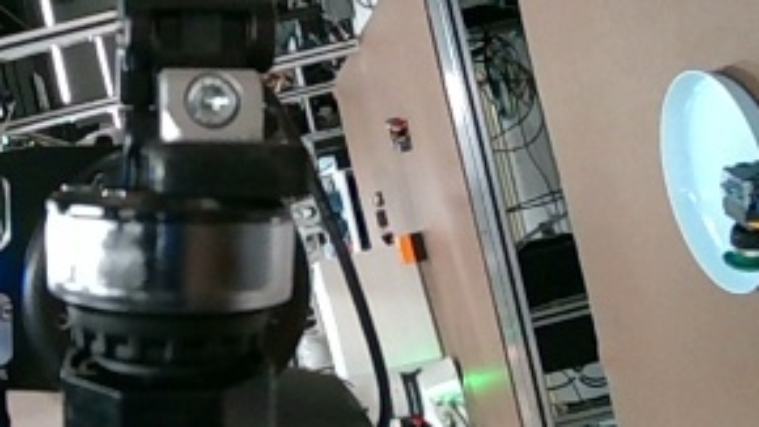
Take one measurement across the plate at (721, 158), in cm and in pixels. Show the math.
Real span ≈ 17.9 cm
Edges: (704, 71), (749, 292)
Span in the image = √((749 - 704)² + (292 - 71)²) = 226 px
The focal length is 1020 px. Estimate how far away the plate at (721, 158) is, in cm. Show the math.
Distance from the camera = focal length · real span / span in the image = 1020 · 17.9 / 226 = 80.8 cm
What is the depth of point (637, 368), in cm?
117.2
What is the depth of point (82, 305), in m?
0.12
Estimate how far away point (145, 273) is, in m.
0.12
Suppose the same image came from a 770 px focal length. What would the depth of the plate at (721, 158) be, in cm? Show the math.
Distance from the camera = focal length · real span / span in the image = 770 · 17.9 / 226 = 61.0 cm
